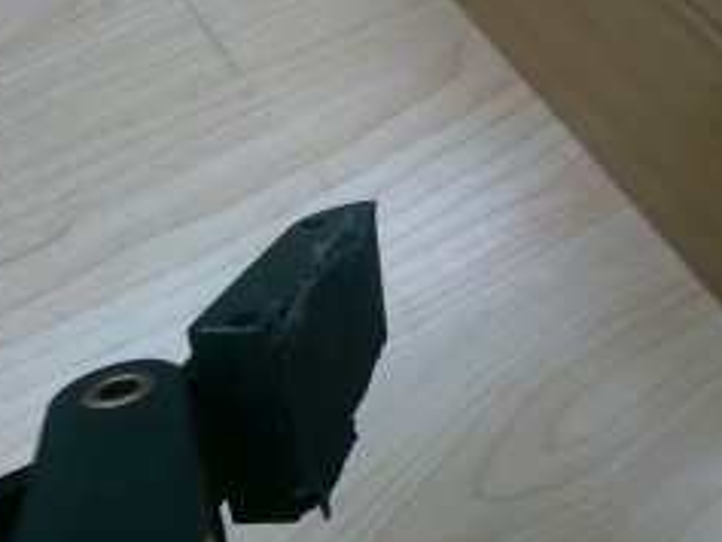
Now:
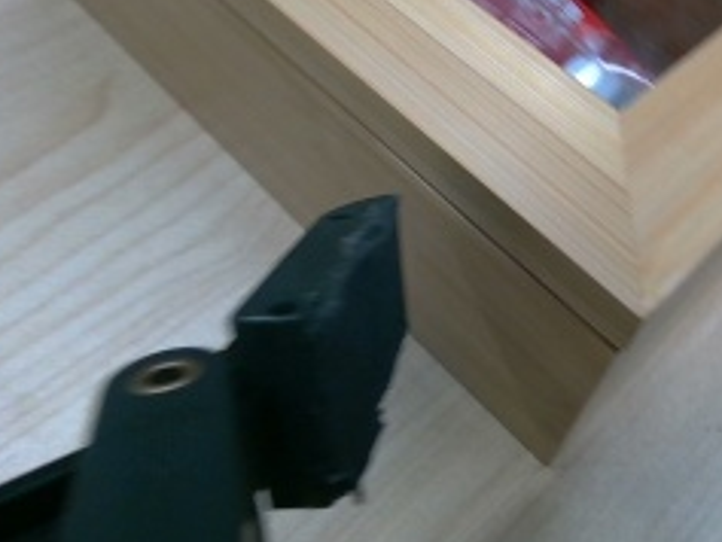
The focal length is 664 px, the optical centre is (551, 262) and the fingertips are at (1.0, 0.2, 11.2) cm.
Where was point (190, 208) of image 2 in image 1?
[531, 162]
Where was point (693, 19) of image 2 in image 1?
out of view
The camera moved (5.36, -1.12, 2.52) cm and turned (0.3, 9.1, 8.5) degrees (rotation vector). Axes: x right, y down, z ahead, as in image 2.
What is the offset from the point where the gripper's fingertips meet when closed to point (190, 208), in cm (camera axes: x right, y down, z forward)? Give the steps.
In image 1: (531, 162)
Lens distortion: small
Corrected for the turn = (531, 162) rotated by (-0.3, -9.1, -8.5) degrees = (410, 176)
Shift in x = 410 - 190 = 220 px
Pixels from centre = 410 - 551 = -141 px
Depth = (focal length × move right - pixels from centre × move ahead) / shift = (664 × 5.36 - (-141) × 2.52) / 220 = (3559.04 - (-355.32)) / 220 = 3914.36 / 220 = 17.8 cm
Right of the camera = (x - centre x) × depth / focal length = (190 - 551) × 17.8 / 664 = -9.7 cm
Down from the camera = (y - centre y) × depth / focal length = (208 - 262) × 17.8 / 664 = -1.4 cm
Offset = (right, down, depth) - fingertips = (-9.7, -1.4, 17.8) - (1.0, 0.2, 11.2) = (-10.7, -1.6, 6.6) cm
Between the fingers? no
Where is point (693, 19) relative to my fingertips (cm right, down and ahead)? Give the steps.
In image 1: out of view, so can't triangulate
Estimated depth ≈ 14.6 cm
Right of the camera = (x - centre x) × depth / focal length = (693 - 551) × 14.6 / 664 = 3.1 cm
Down from the camera = (y - centre y) × depth / focal length = (19 - 262) × 14.6 / 664 = -5.3 cm
Offset = (right, down, depth) - fingertips = (3.1, -5.3, 14.6) - (1.0, 0.2, 11.2) = (2.1, -5.5, 3.4) cm
Between the fingers? no
